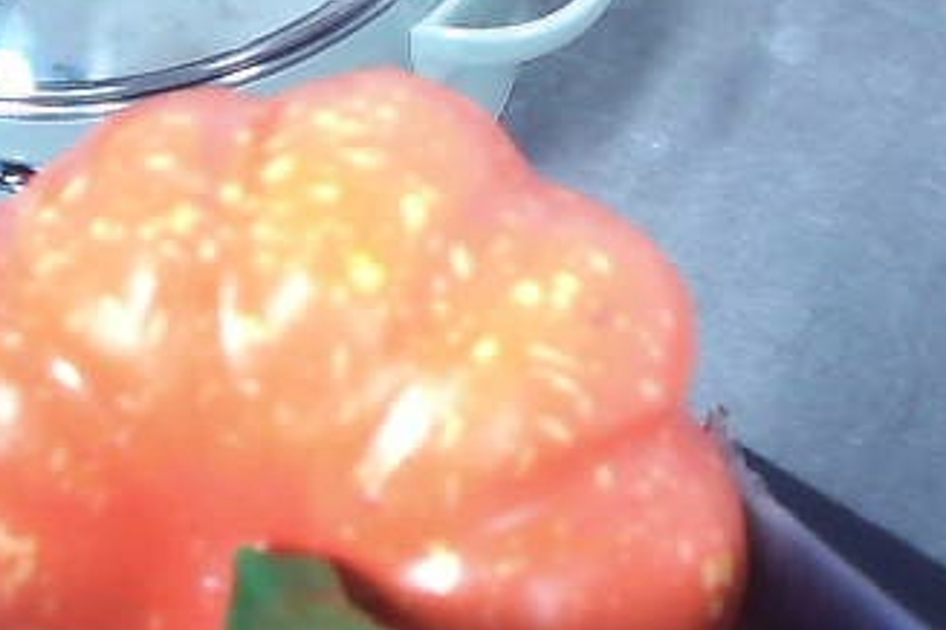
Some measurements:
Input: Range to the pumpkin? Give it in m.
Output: Around 0.088 m.
